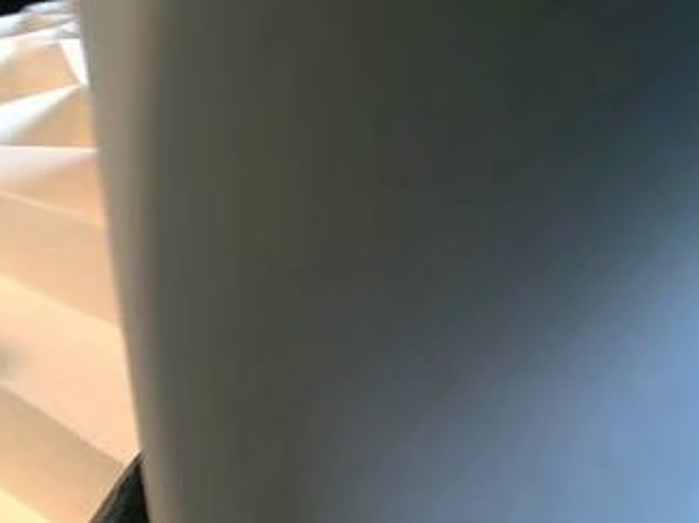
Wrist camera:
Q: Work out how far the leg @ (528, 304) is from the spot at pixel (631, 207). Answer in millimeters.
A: 8 millimeters
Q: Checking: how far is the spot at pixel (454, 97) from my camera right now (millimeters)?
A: 48 millimeters
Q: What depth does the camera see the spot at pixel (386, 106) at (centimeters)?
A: 4.9 centimeters
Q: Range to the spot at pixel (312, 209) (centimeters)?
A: 5.1 centimeters
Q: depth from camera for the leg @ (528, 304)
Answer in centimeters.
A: 5.0 centimeters
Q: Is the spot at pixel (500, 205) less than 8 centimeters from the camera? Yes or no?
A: yes
